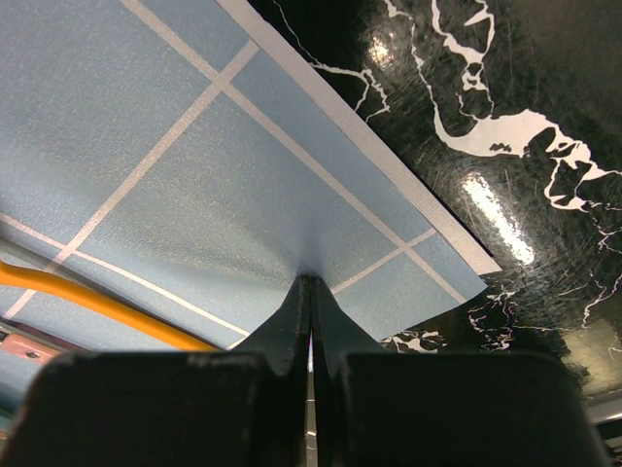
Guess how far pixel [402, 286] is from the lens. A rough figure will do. Roughly 6 inches.
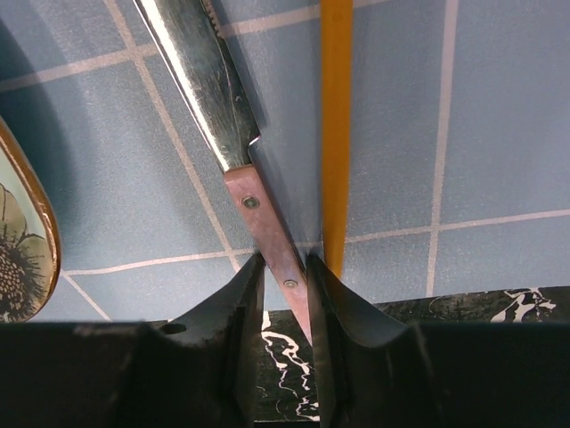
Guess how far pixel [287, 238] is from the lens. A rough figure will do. Roughly 5 inches.
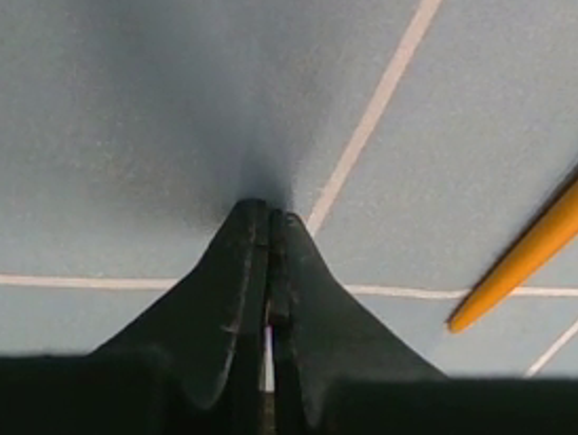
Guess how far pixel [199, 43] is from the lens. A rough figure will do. Roughly 5 inches.
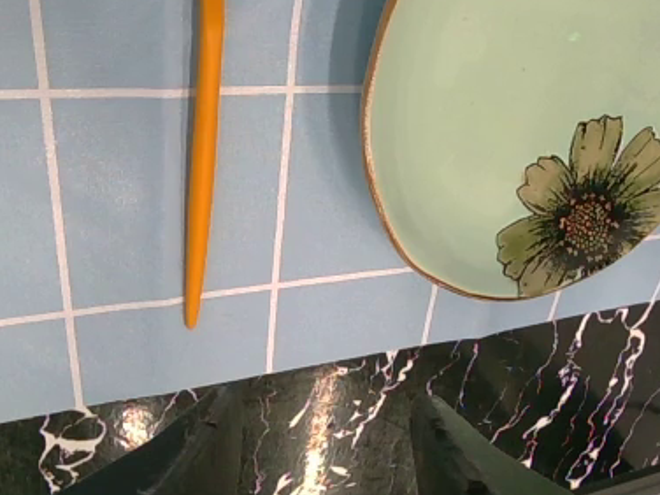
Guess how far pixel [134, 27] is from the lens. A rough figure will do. Roughly 9 inches.
